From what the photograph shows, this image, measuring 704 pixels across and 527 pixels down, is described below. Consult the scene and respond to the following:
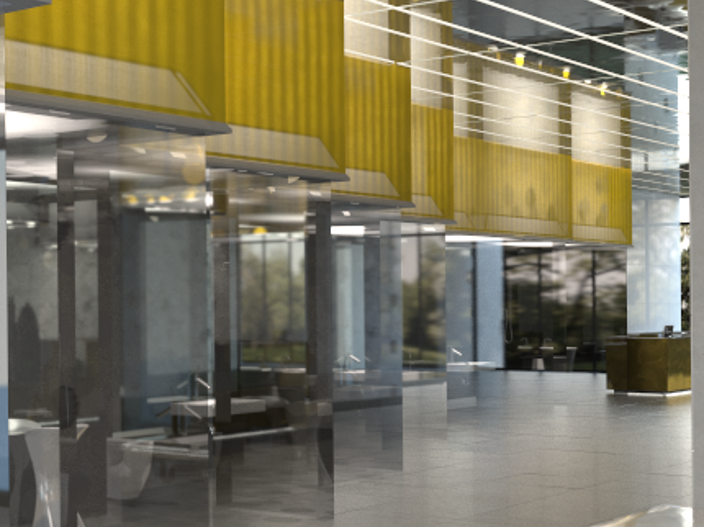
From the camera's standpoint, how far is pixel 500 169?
107 feet

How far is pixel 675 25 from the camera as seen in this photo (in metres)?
19.7

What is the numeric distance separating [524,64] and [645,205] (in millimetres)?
27586

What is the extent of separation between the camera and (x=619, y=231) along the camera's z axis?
39848 millimetres

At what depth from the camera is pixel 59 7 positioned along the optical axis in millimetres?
9860

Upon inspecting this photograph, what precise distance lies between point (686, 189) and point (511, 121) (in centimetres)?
2048

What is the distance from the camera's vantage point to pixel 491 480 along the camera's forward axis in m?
20.8

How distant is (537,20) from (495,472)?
672 cm

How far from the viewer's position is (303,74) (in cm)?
1598

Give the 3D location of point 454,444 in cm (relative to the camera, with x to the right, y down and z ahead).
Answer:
(163, 315, 2590)

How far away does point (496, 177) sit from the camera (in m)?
32.5

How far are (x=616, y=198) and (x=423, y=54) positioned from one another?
64.8 ft

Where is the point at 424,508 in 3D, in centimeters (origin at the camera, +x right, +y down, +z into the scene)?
(79, 293, 1774)

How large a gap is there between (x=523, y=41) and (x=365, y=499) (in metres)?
6.46

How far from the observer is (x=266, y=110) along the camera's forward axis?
1528 cm

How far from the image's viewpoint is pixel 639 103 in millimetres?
27164

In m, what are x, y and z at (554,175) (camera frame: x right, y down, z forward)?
(4.34, -1.99, 35.27)

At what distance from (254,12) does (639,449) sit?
13261 mm
